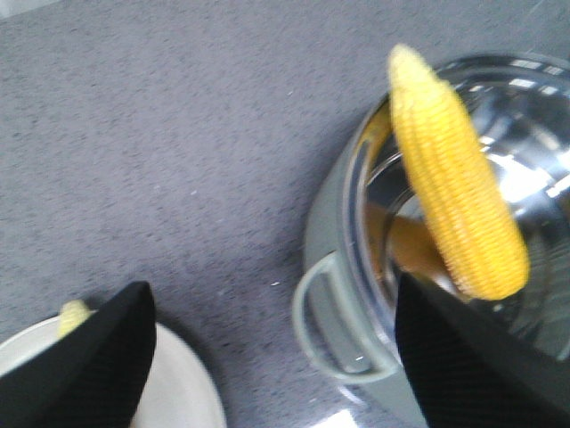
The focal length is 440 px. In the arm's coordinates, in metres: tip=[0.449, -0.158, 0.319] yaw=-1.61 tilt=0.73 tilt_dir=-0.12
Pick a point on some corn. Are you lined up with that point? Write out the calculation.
Corn: pixel (477, 238)
Going straight down, the gripper lands at: (245, 341)
Offset right in the image: about 0.141 m
Offset up in the image: about 0.059 m
Image right, in the arm's axes = (cos(yaw), sin(yaw)) = (cos(-1.61), sin(-1.61)) = (-0.039, -0.999)
Image up, in the arm's axes = (-sin(yaw), cos(yaw)) = (0.999, -0.039)
Move = offset right * image right + offset up * image up = 0.141 * (-0.039, -0.999) + 0.059 * (0.999, -0.039) = (0.053, -0.143) m
New position = tip + move = (0.449, -0.158) + (0.053, -0.143) = (0.502, -0.301) m
Length of the move = sqrt(0.053^2 + (-0.143)^2) = 0.153 m
Lined up (within 0.02 m)? 0.153 >= 0.02, so no
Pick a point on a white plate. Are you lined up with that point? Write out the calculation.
White plate: pixel (179, 399)
Going straight down, the gripper lands at: (245, 341)
Offset right in the image: about -0.047 m
Offset up in the image: about -0.041 m
Image right, in the arm's axes = (cos(yaw), sin(yaw)) = (cos(-1.61), sin(-1.61)) = (-0.039, -0.999)
Image up, in the arm's axes = (-sin(yaw), cos(yaw)) = (0.999, -0.039)
Move = offset right * image right + offset up * image up = -0.047 * (-0.039, -0.999) + (-0.041) * (0.999, -0.039) = (-0.039, 0.049) m
New position = tip + move = (0.449, -0.158) + (-0.039, 0.049) = (0.410, -0.109) m
Length of the move = sqrt((-0.039)^2 + 0.049^2) = 0.063 m
Lined up (within 0.02 m)? 0.063 >= 0.02, so no
